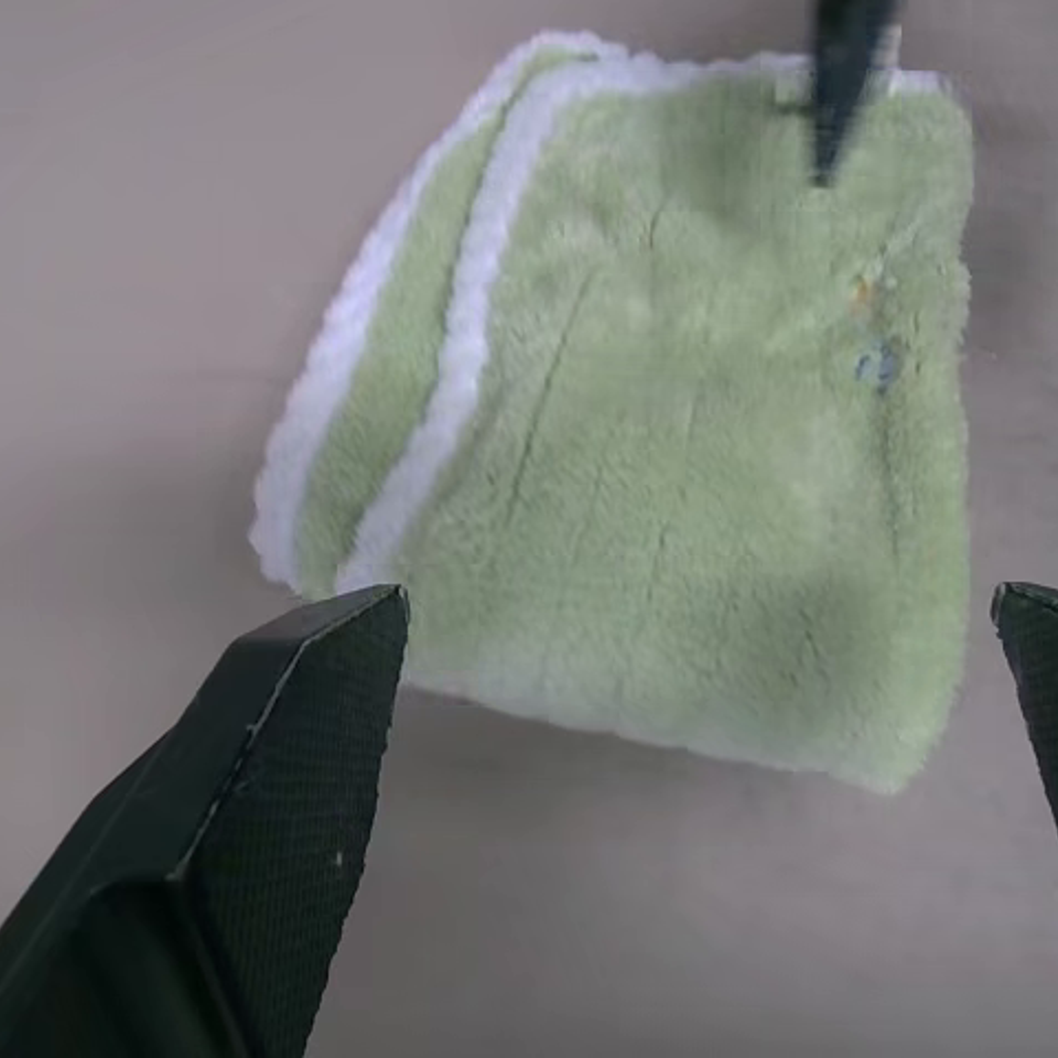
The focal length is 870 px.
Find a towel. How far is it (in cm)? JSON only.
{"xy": [684, 483], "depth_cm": 15.4}
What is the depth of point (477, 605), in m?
0.148
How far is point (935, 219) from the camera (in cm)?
17.7
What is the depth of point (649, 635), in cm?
14.6
